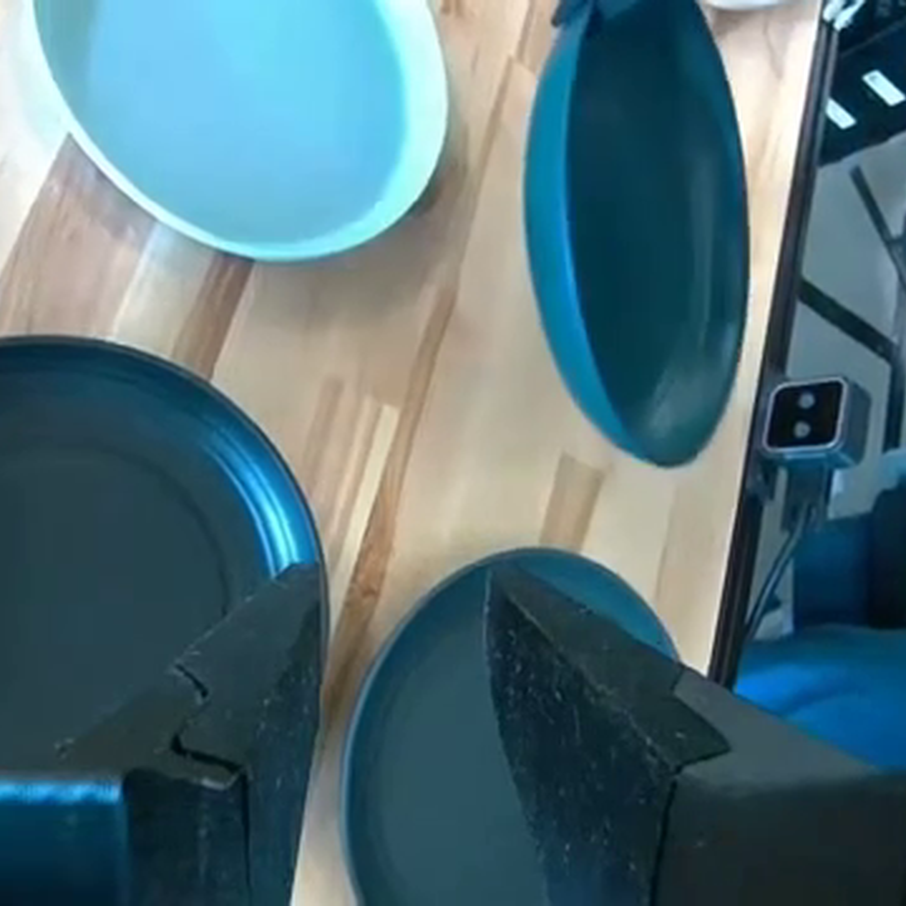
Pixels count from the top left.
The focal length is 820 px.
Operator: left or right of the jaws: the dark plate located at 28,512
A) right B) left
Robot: B)
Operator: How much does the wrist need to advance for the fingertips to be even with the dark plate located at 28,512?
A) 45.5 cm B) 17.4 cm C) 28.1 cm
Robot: B)
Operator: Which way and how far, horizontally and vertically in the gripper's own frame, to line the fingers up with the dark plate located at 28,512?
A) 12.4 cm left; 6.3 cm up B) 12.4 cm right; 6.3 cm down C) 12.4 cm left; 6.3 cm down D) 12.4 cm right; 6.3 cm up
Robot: C)
